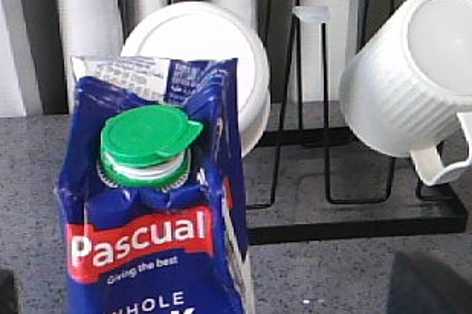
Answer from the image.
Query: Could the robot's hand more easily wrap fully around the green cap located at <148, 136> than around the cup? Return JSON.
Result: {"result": "yes"}
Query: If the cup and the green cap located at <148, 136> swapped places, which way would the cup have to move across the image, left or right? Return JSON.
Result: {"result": "left"}
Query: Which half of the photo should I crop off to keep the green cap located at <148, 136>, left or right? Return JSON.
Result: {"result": "right"}
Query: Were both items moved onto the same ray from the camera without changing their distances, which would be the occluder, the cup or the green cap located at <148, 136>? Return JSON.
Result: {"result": "the green cap"}
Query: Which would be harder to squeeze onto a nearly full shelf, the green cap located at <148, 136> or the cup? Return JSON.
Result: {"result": "the cup"}
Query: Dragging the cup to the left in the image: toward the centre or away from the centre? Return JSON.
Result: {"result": "toward the centre"}
